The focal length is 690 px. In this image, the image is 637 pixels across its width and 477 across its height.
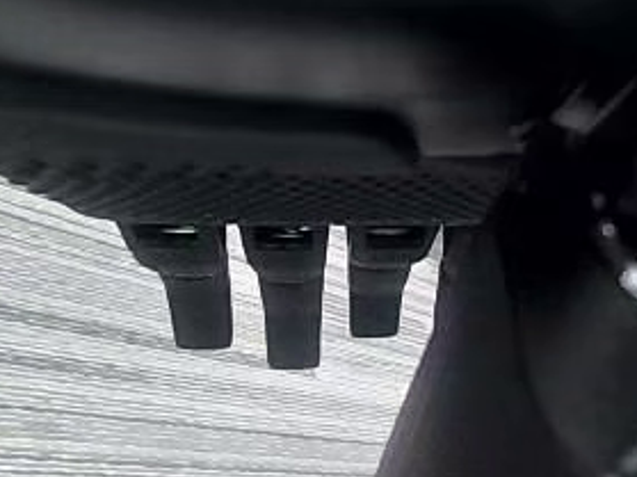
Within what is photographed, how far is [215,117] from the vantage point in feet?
0.204

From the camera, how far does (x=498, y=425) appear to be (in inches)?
2.60

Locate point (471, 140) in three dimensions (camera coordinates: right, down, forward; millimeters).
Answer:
(15, -9, 67)

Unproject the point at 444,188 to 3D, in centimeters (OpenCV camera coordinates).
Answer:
(1.4, -0.5, 7.6)

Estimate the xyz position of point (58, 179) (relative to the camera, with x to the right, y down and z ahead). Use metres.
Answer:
(-0.027, -0.006, 0.077)

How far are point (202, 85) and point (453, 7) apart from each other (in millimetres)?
21

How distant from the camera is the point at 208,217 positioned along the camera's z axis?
0.297 feet

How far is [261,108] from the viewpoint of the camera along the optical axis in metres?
0.061

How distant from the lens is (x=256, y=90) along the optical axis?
0.060 metres

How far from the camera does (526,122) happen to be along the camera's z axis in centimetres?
6.6

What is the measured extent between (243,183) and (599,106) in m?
0.038

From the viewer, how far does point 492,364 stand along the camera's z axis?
0.066 meters

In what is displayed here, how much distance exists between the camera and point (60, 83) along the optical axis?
5.9cm

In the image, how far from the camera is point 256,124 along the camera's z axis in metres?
0.063
